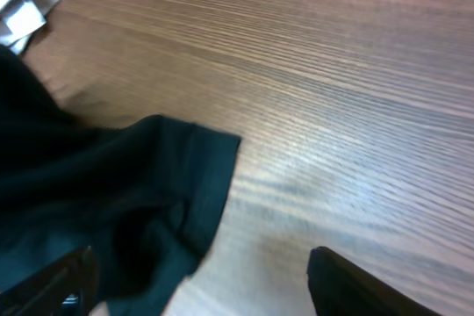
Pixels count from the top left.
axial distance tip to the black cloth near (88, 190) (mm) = 166
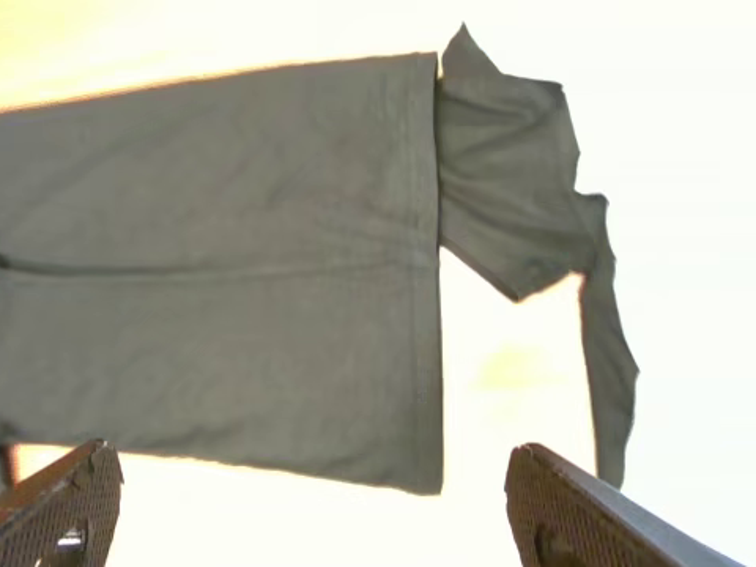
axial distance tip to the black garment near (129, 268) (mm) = 337
